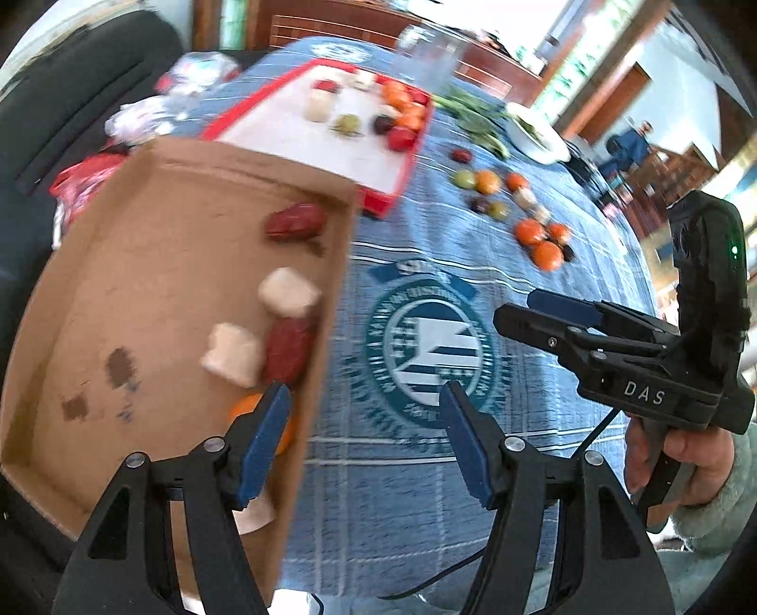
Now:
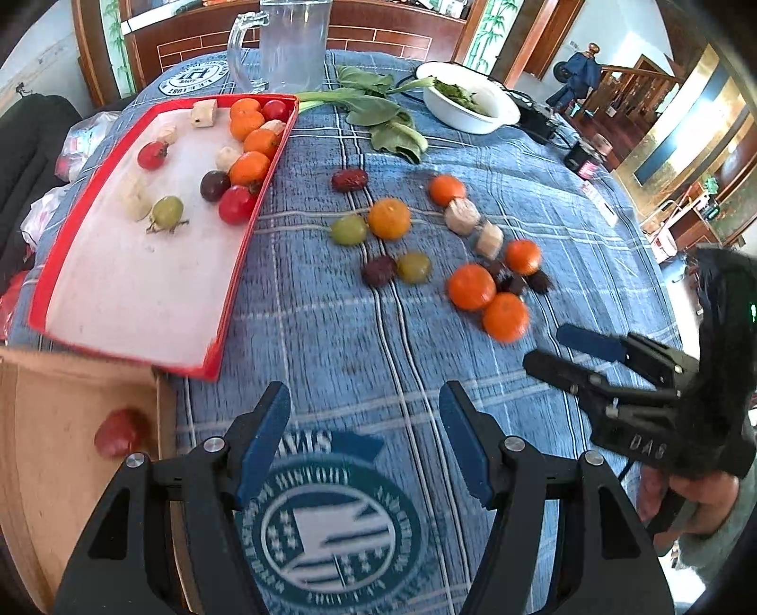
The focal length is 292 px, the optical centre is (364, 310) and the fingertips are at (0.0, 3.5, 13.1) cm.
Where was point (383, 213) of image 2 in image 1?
[484, 176]
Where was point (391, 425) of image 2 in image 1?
[483, 284]
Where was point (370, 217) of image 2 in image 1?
[476, 176]
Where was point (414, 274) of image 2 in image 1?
[498, 214]
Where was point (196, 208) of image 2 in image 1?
[365, 132]
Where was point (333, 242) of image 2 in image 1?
[452, 183]
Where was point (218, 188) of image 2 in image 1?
[384, 126]
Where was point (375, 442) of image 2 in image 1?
[473, 290]
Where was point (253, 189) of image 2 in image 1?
[413, 135]
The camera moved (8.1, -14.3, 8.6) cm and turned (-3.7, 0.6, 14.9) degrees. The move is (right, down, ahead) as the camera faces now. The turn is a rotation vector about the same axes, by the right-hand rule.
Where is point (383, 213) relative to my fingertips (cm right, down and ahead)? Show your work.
Match in image 1: (484, 176)
Lens distortion: too large to triangulate
Depth ≈ 20.8 cm
Right of the camera ≈ 1.4 cm
Down from the camera ≈ -7.2 cm
From the fingertips = (right, down, depth) - fingertips = (1.4, -7.2, 20.8) - (0.0, 3.5, 13.1) = (1.4, -10.7, 7.7) cm
Would closing now pinch that exact spot? no
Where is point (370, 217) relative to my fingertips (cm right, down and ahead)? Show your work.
Match in image 1: (476, 176)
Lens distortion: too large to triangulate
Depth ≈ 21.3 cm
Right of the camera ≈ 0.5 cm
Down from the camera ≈ -7.0 cm
From the fingertips = (right, down, depth) - fingertips = (0.5, -7.0, 21.3) - (0.0, 3.5, 13.1) = (0.5, -10.5, 8.2) cm
Would closing now pinch that exact spot? no
